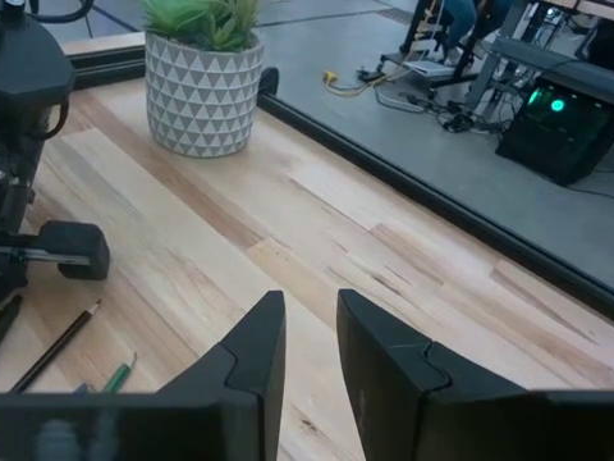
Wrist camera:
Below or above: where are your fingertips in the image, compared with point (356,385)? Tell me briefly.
The fingertips appear above point (356,385) in the image.
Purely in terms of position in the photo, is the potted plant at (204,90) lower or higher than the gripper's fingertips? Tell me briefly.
The potted plant at (204,90) is higher in the photo.
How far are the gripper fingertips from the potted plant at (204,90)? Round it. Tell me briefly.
The potted plant at (204,90) is located 38cm from the end effector's fingertips.
